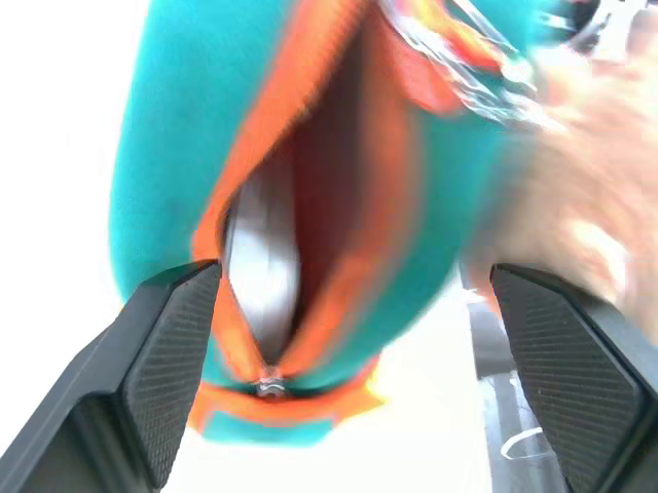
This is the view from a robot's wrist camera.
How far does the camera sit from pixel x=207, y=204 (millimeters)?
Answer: 92 millimeters.
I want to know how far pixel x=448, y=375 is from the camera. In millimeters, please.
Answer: 267 millimeters.
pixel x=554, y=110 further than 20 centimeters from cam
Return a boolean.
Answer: False
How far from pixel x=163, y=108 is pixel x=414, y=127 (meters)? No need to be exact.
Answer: 0.05 meters.
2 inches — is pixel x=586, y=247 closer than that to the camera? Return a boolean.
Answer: False
